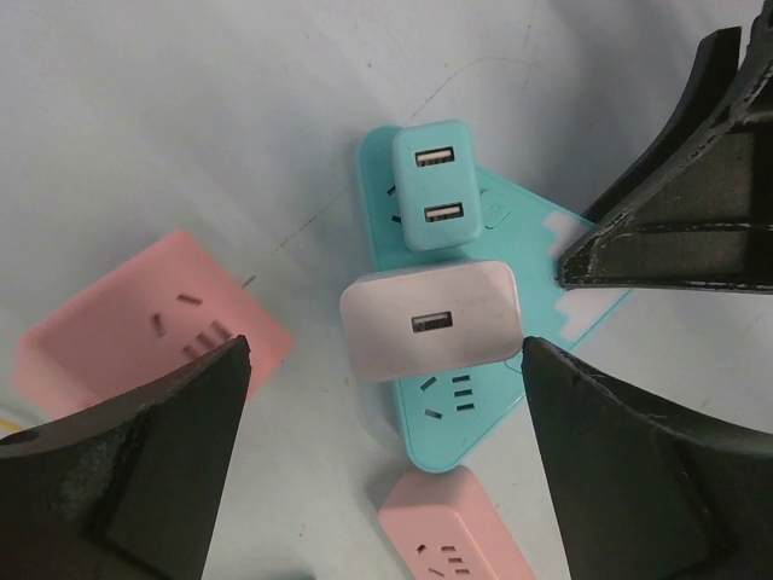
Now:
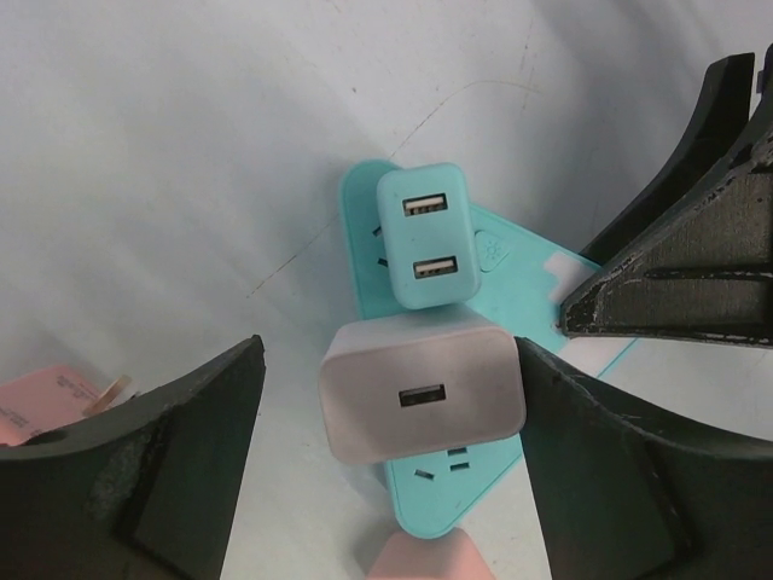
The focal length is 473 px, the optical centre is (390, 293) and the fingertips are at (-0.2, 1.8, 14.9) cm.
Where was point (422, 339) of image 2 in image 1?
[432, 271]
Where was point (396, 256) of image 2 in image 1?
[409, 203]
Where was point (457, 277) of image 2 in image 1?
[463, 221]
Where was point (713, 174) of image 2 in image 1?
[697, 135]
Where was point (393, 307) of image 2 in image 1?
[405, 258]
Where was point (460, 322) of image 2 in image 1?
[466, 261]
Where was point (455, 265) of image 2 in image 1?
[461, 210]
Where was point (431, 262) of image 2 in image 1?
[440, 208]
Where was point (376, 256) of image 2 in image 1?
[390, 214]
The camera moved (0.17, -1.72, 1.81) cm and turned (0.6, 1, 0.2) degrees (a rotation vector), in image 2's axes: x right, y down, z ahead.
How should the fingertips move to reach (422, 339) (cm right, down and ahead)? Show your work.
In image 1: (432, 271)
Lens distortion: small
Without the rotation = (432, 271) rotated by (-0.6, -1, -0.2) degrees = (424, 276)
Disparity in y = 276 - 339 = -63 px
Pixels from centre = 276 - 293 = -17 px
Depth = (focal length * move down - pixels from centre * move ahead) / disparity = (473 * (-1.72) - (-17) * 1.81) / (-63) = (-813.56 - (-30.77)) / (-63) = -782.79 / (-63) = 12.4 cm
Right of the camera = (x - centre x) * depth / focal length = (422 - 390) * 12.4 / 473 = 0.8 cm
Down from the camera = (y - centre y) * depth / focal length = (339 - 293) * 12.4 / 473 = 1.2 cm
From the fingertips = (right, down, depth) - fingertips = (0.8, 1.2, 12.4) - (-0.2, 1.8, 14.9) = (1.0, -0.6, -2.5) cm
Between the fingers? no
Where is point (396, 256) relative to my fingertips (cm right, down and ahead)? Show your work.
In image 1: (409, 203)
Lens distortion: small
Without the rotation = (409, 203) rotated by (-0.6, -1, -0.2) degrees = (400, 208)
Disparity in y = 208 - 256 = -48 px
Pixels from centre = 208 - 293 = -85 px
Depth = (focal length * move down - pixels from centre * move ahead) / disparity = (473 * (-1.72) - (-85) * 1.81) / (-48) = (-813.56 - (-153.85)) / (-48) = -659.71 / (-48) = 13.7 cm
Right of the camera = (x - centre x) * depth / focal length = (396 - 390) * 13.7 / 473 = 0.2 cm
Down from the camera = (y - centre y) * depth / focal length = (256 - 293) * 13.7 / 473 = -1.1 cm
From the fingertips = (right, down, depth) - fingertips = (0.2, -1.1, 13.7) - (-0.2, 1.8, 14.9) = (0.4, -2.9, -1.2) cm
Between the fingers? no
